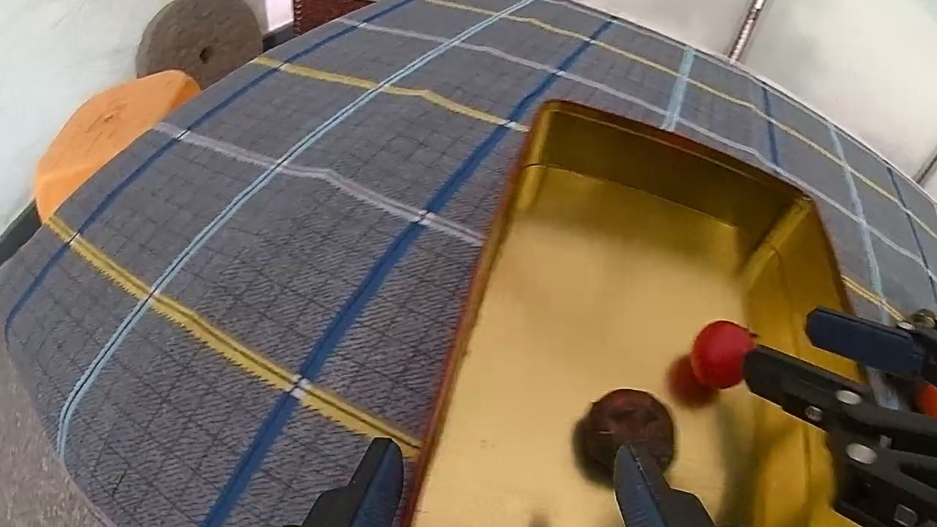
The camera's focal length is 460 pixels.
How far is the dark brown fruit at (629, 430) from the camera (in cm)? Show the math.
Actual span ≈ 3.6 cm
Endpoints: (581, 430), (674, 430)
Apparent span = 674 − 581 = 93 px
Distance = focal length × actual span ÷ apparent span = 460 × 3.6 ÷ 93 = 17.8 cm
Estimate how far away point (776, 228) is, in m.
0.255
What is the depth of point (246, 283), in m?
0.196
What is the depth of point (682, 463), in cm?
18.2
